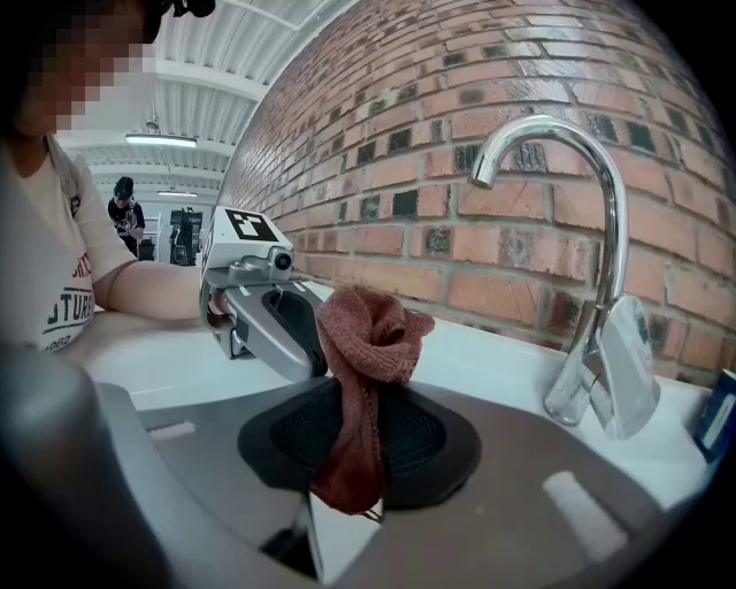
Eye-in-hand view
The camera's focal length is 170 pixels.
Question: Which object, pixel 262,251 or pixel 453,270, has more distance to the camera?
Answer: Between pixel 262,251 and pixel 453,270, the one lying at greater depth is pixel 453,270.

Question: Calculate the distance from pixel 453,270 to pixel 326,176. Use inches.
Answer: The actual distance between pixel 453,270 and pixel 326,176 is close to 14.8 in.

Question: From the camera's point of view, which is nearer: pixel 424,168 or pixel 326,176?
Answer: For pixel 424,168 versus pixel 326,176, closer to the camera is pixel 424,168.

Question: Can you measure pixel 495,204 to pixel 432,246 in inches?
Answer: Between pixel 495,204 and pixel 432,246, the distance is 4.0 in.

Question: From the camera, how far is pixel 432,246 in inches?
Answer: The depth of pixel 432,246 is 9.3 in.

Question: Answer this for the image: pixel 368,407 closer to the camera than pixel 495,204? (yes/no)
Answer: yes

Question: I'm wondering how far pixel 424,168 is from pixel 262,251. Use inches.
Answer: Between pixel 262,251 and pixel 424,168, the distance is 10.1 in.

